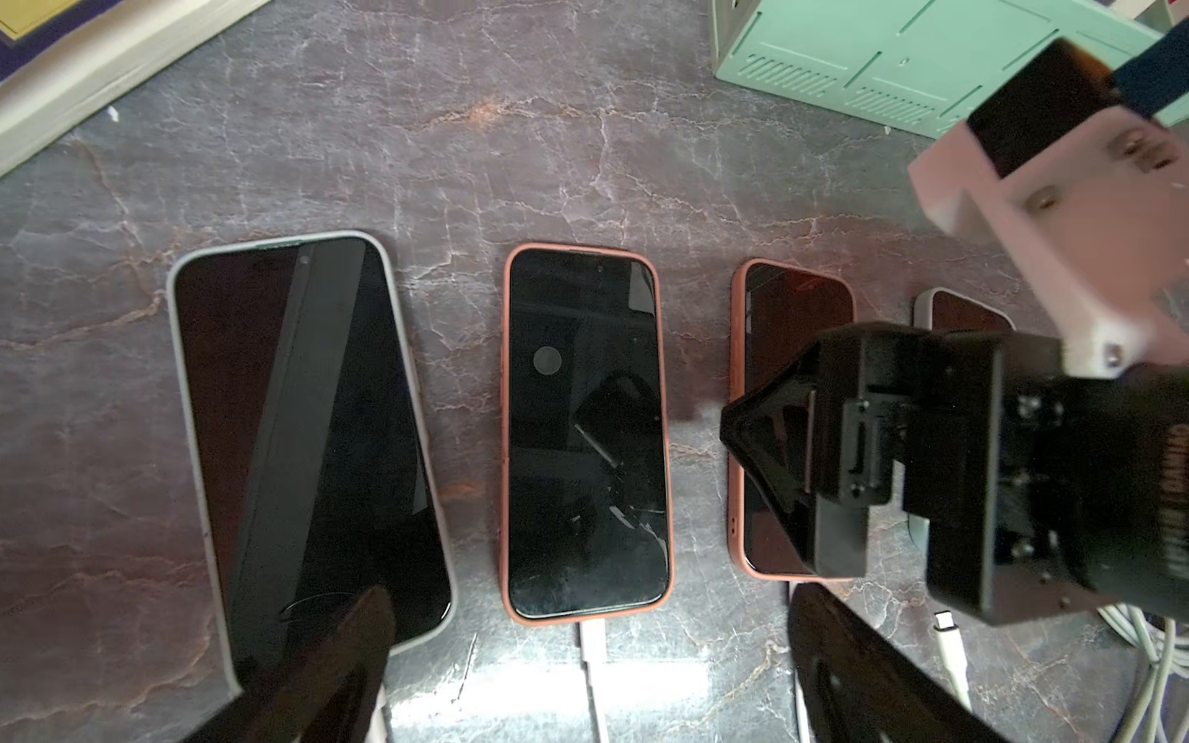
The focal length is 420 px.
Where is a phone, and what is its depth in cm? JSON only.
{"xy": [584, 504], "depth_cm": 17.7}
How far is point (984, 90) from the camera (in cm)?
26.0
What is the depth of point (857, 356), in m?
0.113
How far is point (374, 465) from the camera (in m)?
0.158
